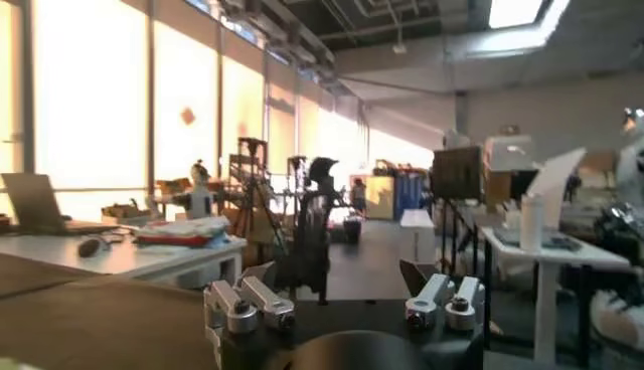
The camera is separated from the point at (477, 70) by 6.314 m.
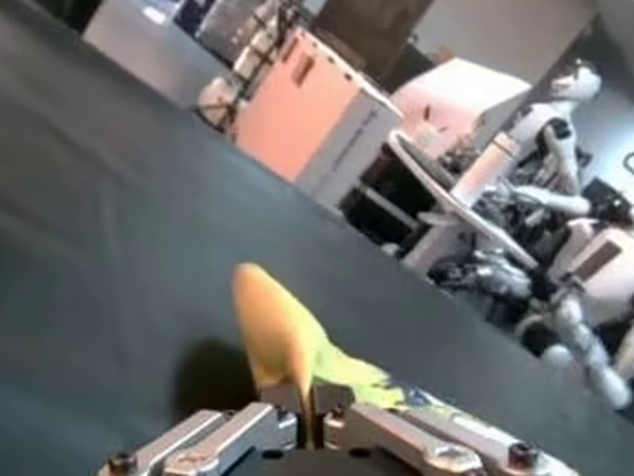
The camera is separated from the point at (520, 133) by 2.944 m.
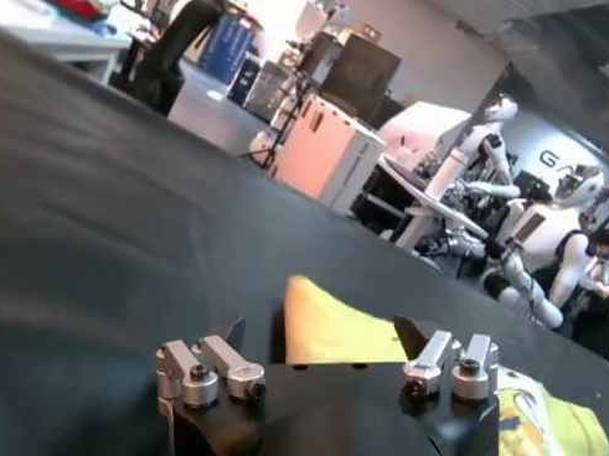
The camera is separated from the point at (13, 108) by 0.336 m.
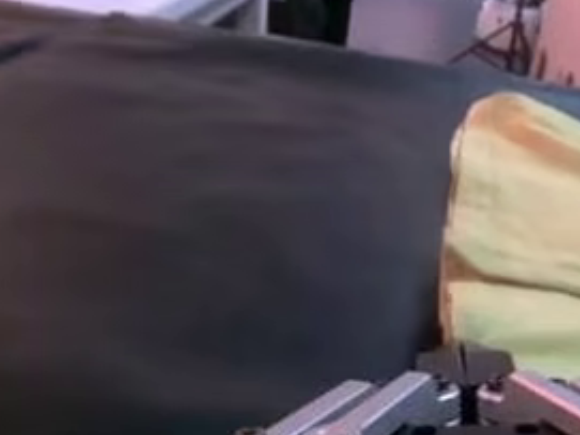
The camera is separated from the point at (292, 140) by 0.427 m.
